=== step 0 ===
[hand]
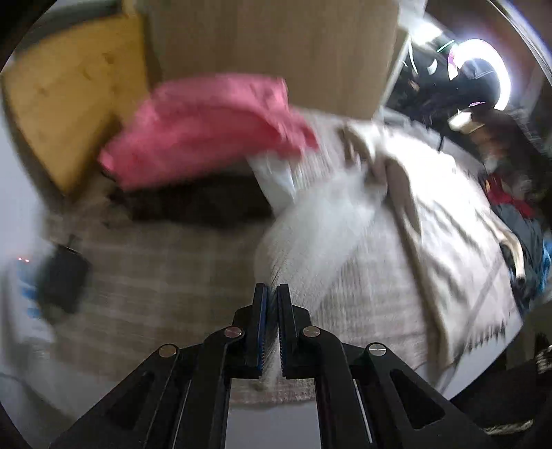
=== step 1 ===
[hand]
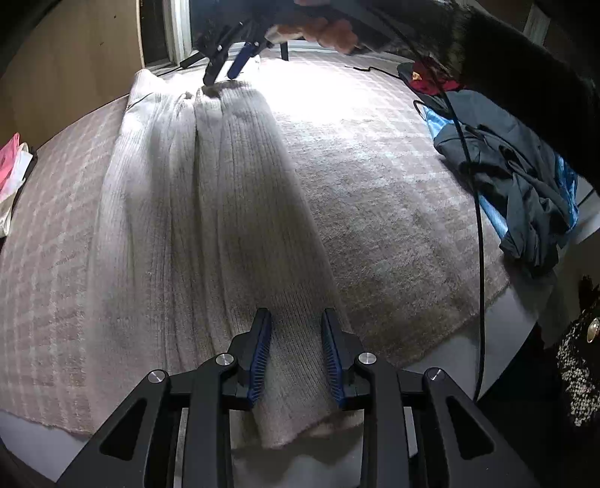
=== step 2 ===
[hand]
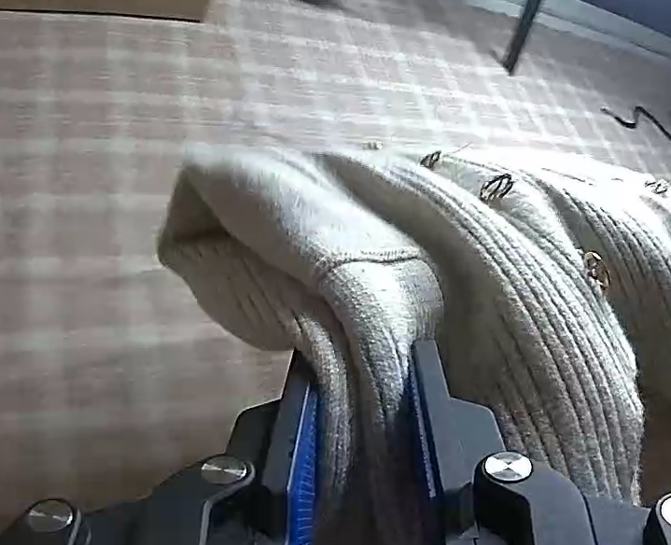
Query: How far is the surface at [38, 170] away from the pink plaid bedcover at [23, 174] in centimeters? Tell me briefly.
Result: 0.9 cm
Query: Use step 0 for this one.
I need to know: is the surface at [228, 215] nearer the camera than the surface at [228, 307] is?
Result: No.
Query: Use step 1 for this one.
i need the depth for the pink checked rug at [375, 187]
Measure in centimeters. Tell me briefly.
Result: About 20.5 cm from the camera.
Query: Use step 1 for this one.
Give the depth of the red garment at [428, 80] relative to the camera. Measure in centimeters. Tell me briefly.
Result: Maybe 37.7 cm.
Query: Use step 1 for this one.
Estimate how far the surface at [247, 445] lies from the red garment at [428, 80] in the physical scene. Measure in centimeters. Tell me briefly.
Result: About 69.4 cm, straight-line.
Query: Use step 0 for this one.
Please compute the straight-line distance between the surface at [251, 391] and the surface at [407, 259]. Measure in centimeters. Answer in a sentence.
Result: That's roughly 26.0 cm.
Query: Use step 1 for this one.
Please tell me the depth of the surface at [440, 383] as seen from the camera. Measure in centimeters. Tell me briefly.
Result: Roughly 6.0 cm.
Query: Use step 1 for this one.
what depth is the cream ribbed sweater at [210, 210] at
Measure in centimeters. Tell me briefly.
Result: 15.5 cm.
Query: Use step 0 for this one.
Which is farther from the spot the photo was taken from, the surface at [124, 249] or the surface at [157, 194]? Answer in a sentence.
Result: The farther one is the surface at [157, 194].
